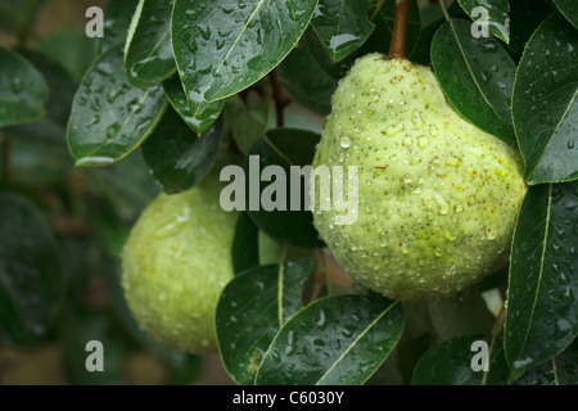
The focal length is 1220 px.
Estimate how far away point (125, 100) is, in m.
0.49
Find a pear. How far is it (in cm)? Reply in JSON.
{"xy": [416, 184], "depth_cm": 42.0}
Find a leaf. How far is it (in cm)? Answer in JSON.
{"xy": [333, 342], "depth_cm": 46.7}
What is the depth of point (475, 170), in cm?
42.4
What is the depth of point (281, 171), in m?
0.49
